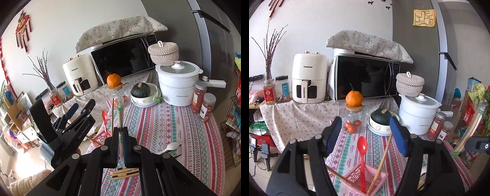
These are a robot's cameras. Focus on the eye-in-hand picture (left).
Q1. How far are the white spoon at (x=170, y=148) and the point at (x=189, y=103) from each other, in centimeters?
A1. 24.1 centimeters

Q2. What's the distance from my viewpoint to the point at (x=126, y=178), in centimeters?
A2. 24.1 centimeters

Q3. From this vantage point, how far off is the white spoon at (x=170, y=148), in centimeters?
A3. 26.7 centimeters

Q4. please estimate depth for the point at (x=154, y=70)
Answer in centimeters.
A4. 64.1 centimeters

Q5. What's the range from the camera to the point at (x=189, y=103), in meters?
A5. 0.361 meters

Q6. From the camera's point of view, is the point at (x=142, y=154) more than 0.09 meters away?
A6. No

